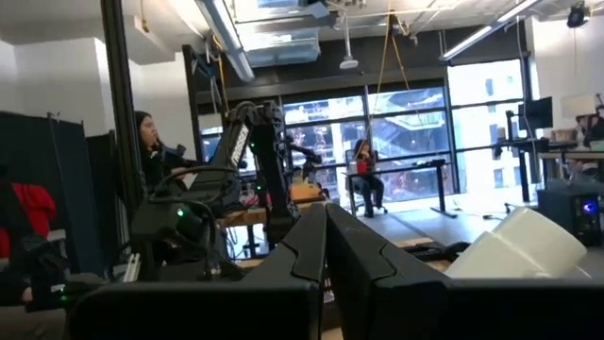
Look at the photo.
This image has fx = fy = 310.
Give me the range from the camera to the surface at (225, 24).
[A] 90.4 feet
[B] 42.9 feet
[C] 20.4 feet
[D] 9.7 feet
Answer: [D] 9.7 feet
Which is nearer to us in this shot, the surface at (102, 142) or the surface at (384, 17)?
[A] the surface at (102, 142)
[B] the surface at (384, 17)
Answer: [A] the surface at (102, 142)
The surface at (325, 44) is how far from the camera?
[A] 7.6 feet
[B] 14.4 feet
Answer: [B] 14.4 feet
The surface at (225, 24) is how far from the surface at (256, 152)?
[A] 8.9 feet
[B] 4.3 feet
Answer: [A] 8.9 feet
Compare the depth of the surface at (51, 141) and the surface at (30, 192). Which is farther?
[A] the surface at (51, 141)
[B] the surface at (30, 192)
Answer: [A] the surface at (51, 141)
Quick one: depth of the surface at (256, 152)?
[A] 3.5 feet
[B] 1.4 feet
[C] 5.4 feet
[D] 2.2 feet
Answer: [D] 2.2 feet
